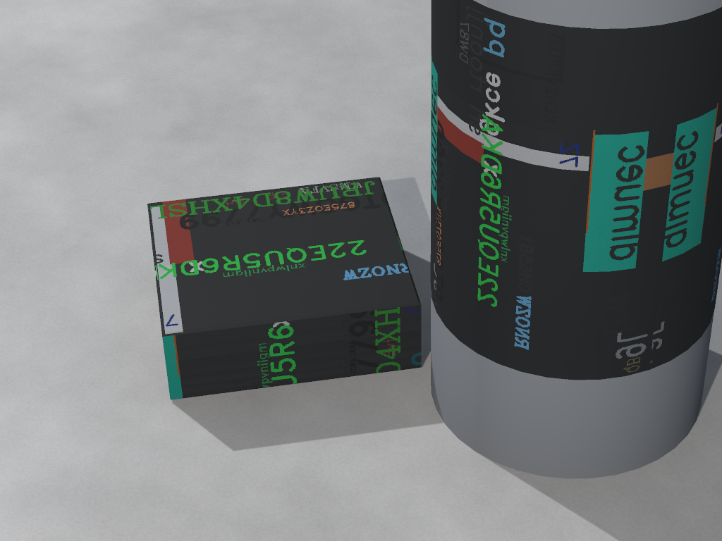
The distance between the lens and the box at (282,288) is 20.7 inches.
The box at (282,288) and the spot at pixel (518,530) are 4.4 inches apart.
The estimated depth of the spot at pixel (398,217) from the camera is 23.9 inches.
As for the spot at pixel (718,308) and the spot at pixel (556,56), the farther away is the spot at pixel (718,308).
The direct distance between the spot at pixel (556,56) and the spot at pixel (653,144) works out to 1.5 inches.
